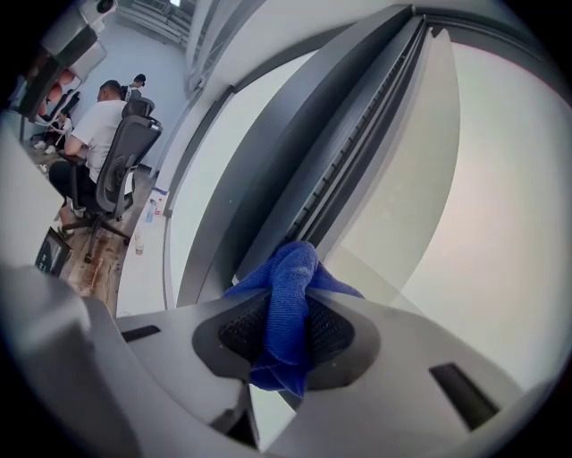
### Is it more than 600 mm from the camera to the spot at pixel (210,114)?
Yes.

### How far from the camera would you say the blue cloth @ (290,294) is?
About 88 mm.

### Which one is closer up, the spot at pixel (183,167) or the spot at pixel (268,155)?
The spot at pixel (268,155).

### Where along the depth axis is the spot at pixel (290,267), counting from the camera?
About 100 mm.

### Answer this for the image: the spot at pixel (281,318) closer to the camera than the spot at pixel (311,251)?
Yes.

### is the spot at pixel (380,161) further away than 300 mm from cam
No.

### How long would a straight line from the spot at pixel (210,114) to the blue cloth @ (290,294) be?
About 1809 mm.

